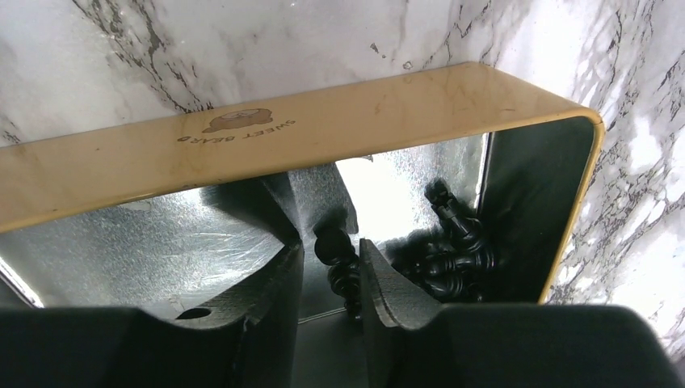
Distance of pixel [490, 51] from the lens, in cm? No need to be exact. Roughly 12 cm.
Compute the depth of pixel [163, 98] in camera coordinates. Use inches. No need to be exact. Roughly 4 in.
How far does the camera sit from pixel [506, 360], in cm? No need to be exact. Roughly 3 cm.
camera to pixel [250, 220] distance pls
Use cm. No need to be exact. Roughly 14 cm.
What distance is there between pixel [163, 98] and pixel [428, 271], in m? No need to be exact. Roughly 0.13 m.
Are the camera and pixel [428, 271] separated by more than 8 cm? Yes.
